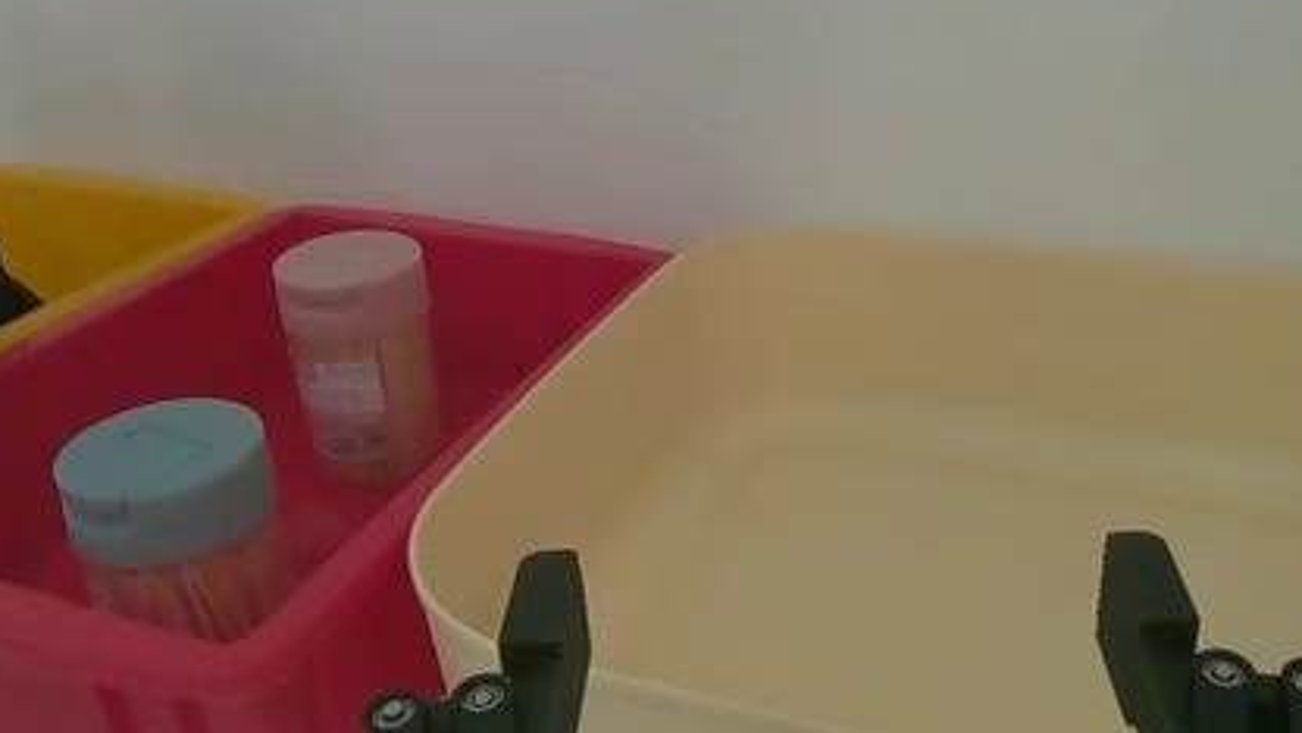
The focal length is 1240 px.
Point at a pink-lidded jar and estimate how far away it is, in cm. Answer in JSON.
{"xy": [345, 289], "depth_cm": 40.2}
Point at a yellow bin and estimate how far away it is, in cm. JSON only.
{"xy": [82, 236], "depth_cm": 53.1}
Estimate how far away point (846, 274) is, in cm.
46.0
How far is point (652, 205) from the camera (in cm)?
49.0
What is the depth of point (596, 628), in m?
0.375
